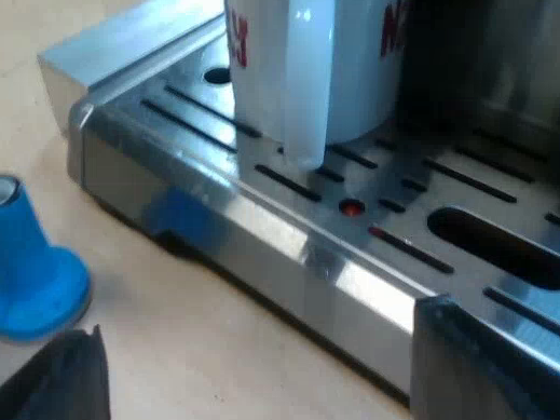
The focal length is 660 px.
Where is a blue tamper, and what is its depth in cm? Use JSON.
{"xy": [35, 286], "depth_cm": 29.4}
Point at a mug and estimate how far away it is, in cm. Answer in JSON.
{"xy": [317, 13], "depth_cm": 22.4}
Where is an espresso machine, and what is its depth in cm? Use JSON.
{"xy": [456, 200], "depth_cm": 26.8}
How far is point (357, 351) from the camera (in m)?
0.256
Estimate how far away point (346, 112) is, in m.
0.287
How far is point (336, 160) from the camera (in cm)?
29.2
